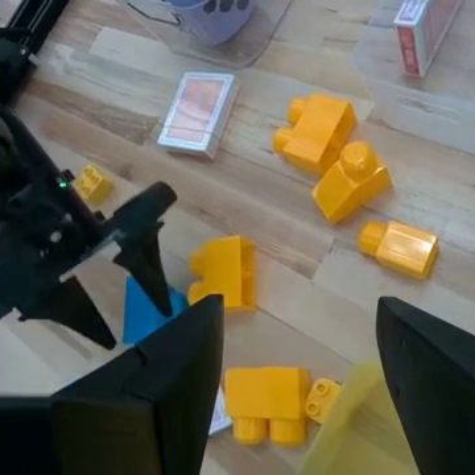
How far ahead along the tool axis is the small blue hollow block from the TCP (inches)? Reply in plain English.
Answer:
9.7 inches from the fingertips.
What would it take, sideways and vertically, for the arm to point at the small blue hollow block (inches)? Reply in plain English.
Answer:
Move 4.6 inches left and 5.9 inches down to align with the small blue hollow block.
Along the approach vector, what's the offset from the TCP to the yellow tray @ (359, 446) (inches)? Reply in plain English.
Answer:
Around 6.2 inches to go.
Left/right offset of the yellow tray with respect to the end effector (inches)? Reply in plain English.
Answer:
Approximately 2.5 inches right.
